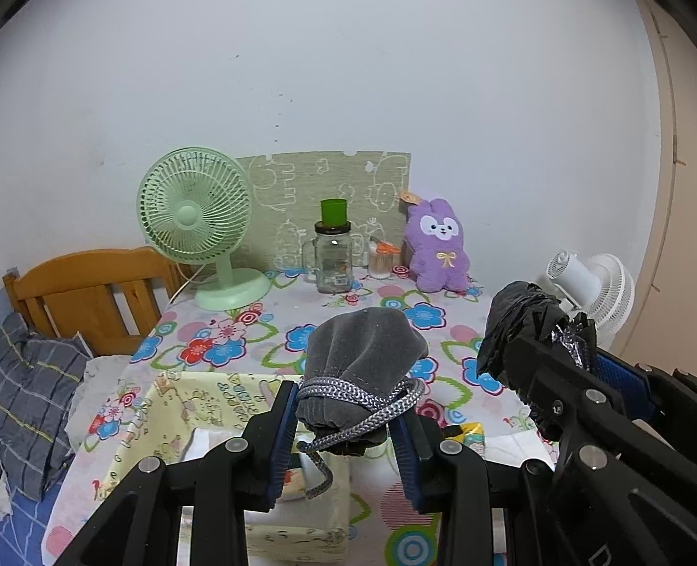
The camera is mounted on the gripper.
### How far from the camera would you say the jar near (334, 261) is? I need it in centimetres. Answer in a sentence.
It's about 58.2 cm away.

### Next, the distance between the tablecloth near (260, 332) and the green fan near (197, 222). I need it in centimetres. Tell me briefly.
Roughly 21.7 cm.

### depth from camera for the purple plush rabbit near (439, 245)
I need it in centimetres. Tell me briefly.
Depth: 60.5 cm.

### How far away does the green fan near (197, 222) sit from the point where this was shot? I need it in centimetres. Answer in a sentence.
The green fan near (197, 222) sits about 43.2 cm away.

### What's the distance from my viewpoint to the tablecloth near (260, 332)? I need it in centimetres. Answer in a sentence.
I'd estimate 48.9 cm.

